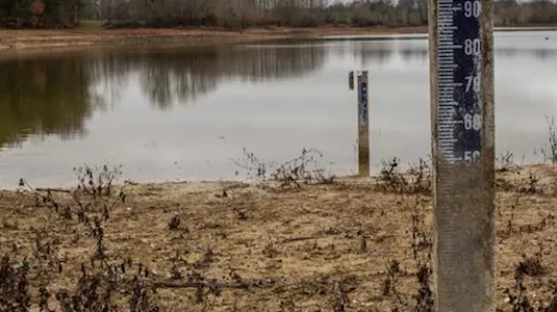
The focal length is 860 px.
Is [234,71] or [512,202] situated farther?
[234,71]

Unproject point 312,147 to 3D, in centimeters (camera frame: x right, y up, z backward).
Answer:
(64, 17, -1592)

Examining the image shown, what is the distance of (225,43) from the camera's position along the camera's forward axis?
79157mm

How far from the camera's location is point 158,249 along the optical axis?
7506 mm

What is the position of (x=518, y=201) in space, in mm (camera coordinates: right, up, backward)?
(2634, -495, -9335)

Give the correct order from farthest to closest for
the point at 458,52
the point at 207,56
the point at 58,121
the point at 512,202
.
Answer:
the point at 207,56
the point at 58,121
the point at 512,202
the point at 458,52

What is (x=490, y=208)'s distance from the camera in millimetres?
3935

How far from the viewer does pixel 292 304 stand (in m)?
5.27

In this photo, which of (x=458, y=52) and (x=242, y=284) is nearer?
(x=458, y=52)

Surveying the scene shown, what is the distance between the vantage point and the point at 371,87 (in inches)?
1105

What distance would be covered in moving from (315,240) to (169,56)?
46.4 metres

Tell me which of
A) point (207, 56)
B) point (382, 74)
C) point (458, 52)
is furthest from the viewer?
point (207, 56)

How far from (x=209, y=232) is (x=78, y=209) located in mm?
1986

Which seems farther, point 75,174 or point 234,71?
point 234,71

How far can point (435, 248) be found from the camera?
3.99 metres

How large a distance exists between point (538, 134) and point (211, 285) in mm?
12091

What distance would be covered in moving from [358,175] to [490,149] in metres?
8.58

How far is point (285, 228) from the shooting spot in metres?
8.27

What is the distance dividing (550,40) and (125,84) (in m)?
55.6

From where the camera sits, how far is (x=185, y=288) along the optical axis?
6171 millimetres

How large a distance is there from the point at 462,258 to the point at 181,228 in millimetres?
4719

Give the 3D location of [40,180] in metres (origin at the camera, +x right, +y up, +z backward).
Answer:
(-3.48, -0.35, -12.80)

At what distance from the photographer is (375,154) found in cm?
1487
